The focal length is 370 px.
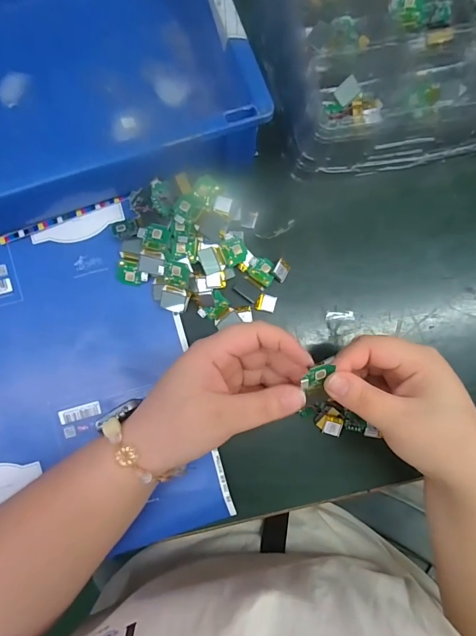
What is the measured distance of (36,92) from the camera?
334 millimetres

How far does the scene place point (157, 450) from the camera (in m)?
0.23

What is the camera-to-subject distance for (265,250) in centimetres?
32.9

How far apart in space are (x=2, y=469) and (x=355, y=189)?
1.234 feet

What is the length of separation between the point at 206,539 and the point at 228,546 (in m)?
0.04

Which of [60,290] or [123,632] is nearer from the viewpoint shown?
[123,632]

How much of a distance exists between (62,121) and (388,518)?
0.53 meters

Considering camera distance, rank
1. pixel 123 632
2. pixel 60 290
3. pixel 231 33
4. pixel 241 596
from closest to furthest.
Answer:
pixel 123 632, pixel 241 596, pixel 231 33, pixel 60 290

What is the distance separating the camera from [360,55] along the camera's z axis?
1.007 ft

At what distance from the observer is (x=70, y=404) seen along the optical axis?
308 mm

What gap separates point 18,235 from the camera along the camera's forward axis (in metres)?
0.32

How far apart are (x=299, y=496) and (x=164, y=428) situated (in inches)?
6.05

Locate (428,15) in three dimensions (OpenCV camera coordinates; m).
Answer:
(0.152, -0.239, 0.314)

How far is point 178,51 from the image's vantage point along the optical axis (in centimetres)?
35.3

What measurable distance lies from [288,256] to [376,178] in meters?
0.11

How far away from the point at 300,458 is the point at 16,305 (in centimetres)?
26.8

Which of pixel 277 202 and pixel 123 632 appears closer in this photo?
pixel 123 632

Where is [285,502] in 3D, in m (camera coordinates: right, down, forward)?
(0.042, 0.160, 0.310)

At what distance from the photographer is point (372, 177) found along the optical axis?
0.34 m

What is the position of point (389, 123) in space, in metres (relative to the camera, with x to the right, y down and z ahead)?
(0.117, -0.148, 0.298)

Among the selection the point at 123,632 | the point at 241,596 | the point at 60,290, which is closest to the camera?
the point at 123,632

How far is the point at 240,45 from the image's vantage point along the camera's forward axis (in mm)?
285
